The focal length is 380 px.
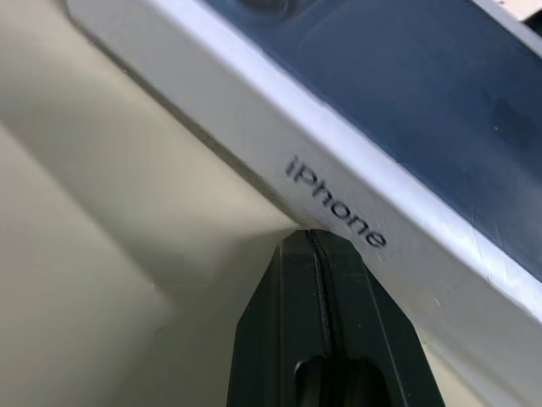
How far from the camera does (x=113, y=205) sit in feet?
0.292

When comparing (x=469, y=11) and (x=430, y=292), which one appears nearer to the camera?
(x=430, y=292)

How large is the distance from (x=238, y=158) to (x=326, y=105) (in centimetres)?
2.9

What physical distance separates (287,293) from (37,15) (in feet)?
0.338

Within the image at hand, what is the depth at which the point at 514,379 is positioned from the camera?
0.282 ft

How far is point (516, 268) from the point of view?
0.234 feet

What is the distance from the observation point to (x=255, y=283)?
9.0cm

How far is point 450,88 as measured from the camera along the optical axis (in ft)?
0.313

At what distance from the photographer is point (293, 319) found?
0.198 feet

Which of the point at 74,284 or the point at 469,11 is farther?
the point at 469,11

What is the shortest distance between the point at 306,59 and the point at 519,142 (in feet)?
0.190

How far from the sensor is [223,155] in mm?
99

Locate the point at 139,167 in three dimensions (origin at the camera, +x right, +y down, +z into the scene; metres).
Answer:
(-0.033, -0.009, 0.094)

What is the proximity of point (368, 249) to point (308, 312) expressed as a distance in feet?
0.097

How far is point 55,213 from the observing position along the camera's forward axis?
0.276ft

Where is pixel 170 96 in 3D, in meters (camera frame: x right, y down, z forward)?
(-0.026, -0.028, 0.097)

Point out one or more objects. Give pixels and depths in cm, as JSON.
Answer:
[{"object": "printed word", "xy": [337, 205], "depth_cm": 8.2}]
